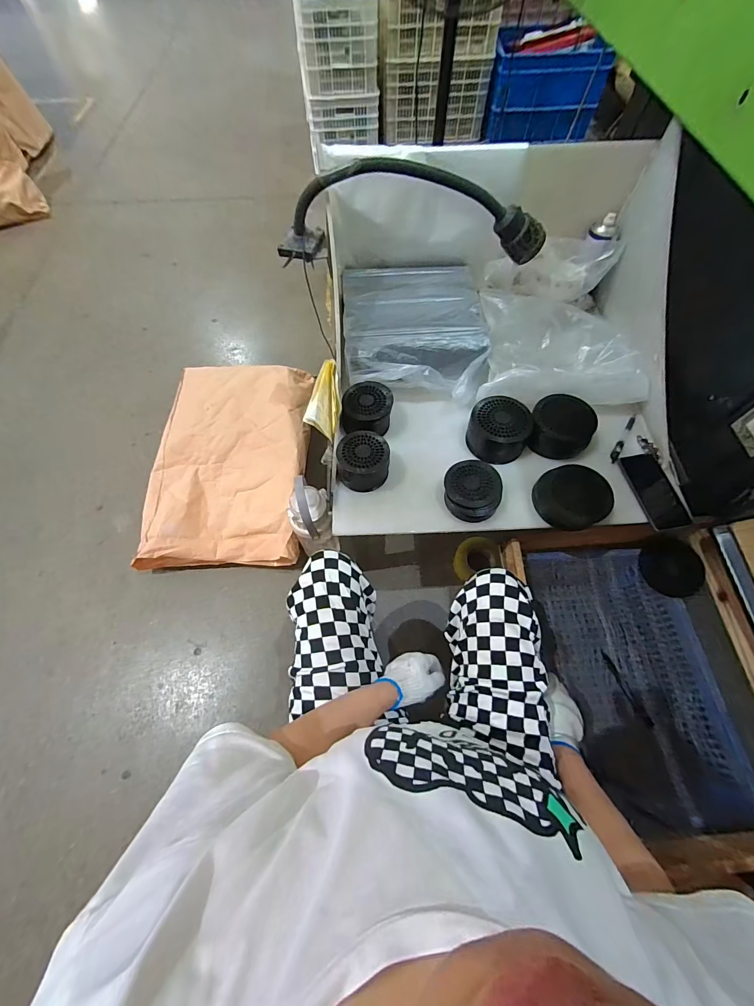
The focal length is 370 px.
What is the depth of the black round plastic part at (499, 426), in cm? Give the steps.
Edge pixels: (499, 396), (499, 465)
True size ≈ 14.2 cm
Size in the image = 465 − 396 = 69 px
Depth = focal length × true size ÷ size in the image = 370 × 14.2 ÷ 69 = 76.1 cm
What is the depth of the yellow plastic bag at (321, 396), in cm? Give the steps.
Edge pixels: (334, 360), (314, 428)
True size ≈ 13.9 cm
Size in the image = √((334 − 314)² + (428 − 360)²) = 71 px
Depth = focal length × true size ÷ size in the image = 370 × 13.9 ÷ 71 = 72.4 cm
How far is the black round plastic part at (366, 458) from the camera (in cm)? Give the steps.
Edge pixels: (363, 431), (363, 493)
True size ≈ 12.2 cm
Size in the image = 493 − 431 = 62 px
Depth = focal length × true size ÷ size in the image = 370 × 12.2 ÷ 62 = 72.8 cm
